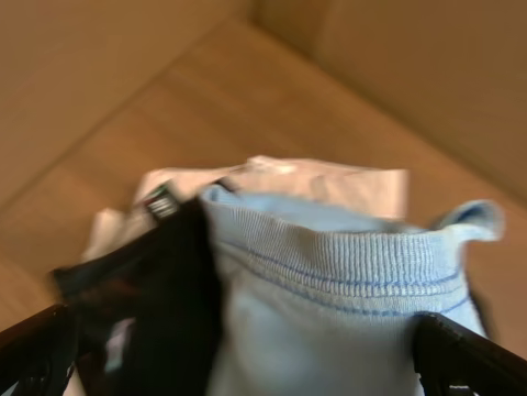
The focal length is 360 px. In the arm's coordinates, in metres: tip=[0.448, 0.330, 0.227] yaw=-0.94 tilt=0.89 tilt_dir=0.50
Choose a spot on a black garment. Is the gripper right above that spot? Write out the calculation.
Black garment: at (150, 284)
Spot straight below the gripper: (203, 349)
Gap right in the image ≈ -0.039 m
Gap up in the image ≈ 0.032 m
Image right, in the arm's axes = (cos(yaw), sin(yaw)) = (cos(-0.94), sin(-0.94)) = (0.590, -0.808)
Image up, in the arm's axes = (-sin(yaw), cos(yaw)) = (0.808, 0.590)
Move = gap right × image right + gap up × image up = -0.039 × (0.590, -0.808) + 0.032 × (0.808, 0.590) = (0.003, 0.050) m
Target = tip + move = (0.448, 0.330) + (0.003, 0.050) = (0.451, 0.380) m
Distance to move = √(0.003² + 0.050²) = 0.050 m
Lined up (within 0.02 m)? 0.050 ≥ 0.02, so no
